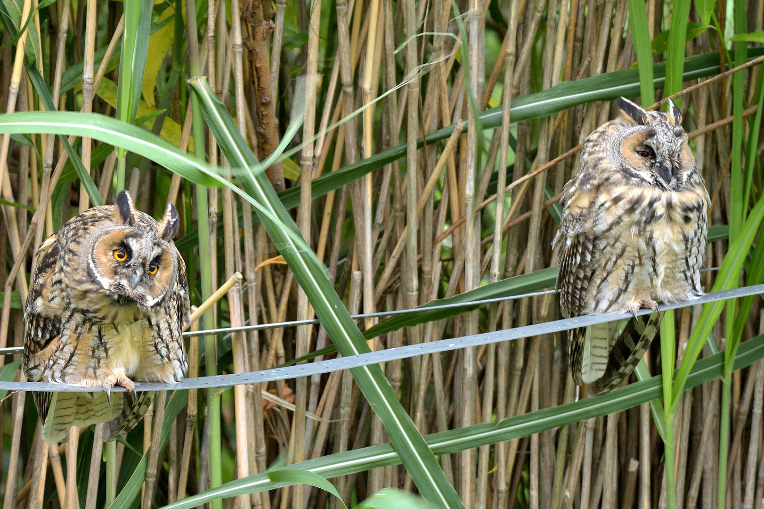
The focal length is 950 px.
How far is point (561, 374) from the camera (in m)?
1.177
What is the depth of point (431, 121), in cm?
109.1
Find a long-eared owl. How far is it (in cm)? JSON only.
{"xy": [628, 238], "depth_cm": 106.1}
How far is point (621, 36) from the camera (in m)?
1.088
